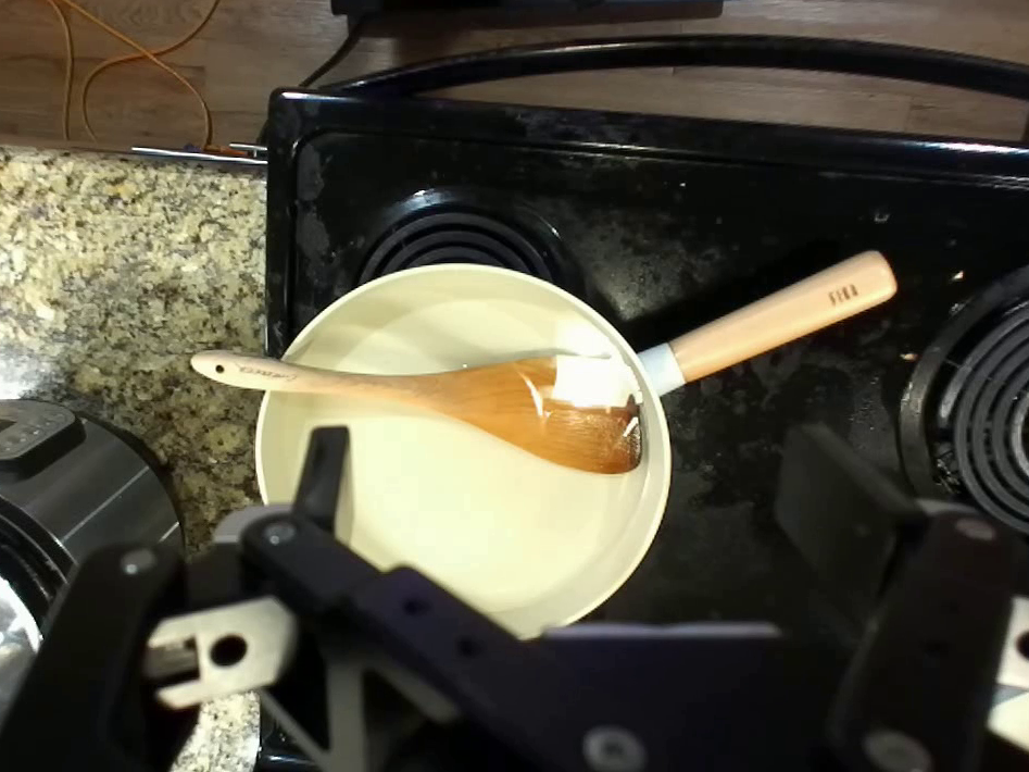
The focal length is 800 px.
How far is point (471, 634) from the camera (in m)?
0.09
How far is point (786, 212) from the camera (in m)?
0.53
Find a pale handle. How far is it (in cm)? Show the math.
Pixel: (840, 291)
Edges: (678, 365), (890, 269)
Apparent size = sqrt((890 - 678)**2 + (365 - 269)**2) = 233 px
Physical size ~ 13.7 cm
Distance = focal length * physical size / apparent size = 800 * 13.7 / 233 = 47.0 cm
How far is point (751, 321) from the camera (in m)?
0.51
